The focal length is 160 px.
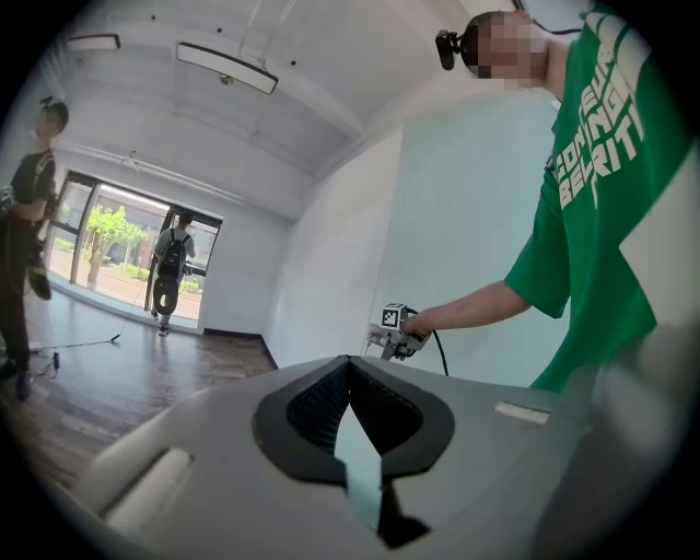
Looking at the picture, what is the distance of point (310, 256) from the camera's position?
1.776m

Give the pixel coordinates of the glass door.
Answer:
[109,243]

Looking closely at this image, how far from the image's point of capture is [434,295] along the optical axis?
712mm

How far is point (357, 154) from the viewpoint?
5.685ft

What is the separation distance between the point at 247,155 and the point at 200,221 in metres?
1.273

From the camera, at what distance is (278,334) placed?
195.1 centimetres

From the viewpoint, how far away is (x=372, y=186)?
50.16 inches

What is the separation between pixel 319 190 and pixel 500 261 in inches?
87.44

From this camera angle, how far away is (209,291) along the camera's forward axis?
79.62 inches

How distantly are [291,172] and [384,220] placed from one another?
7.676 ft

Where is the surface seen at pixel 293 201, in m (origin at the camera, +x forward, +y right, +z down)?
(2.519, -0.936, -1.239)

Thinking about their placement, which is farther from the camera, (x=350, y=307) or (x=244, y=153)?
(x=244, y=153)

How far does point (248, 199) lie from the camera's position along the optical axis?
2.051 metres

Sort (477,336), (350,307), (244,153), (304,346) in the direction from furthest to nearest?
(244,153) > (304,346) > (350,307) > (477,336)

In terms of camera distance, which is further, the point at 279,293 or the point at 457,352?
the point at 279,293

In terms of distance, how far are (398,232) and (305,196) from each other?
2.188 metres

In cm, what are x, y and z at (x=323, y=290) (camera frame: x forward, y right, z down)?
(141.5, -23.5, 11.9)

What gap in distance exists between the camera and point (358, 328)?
1.014 m
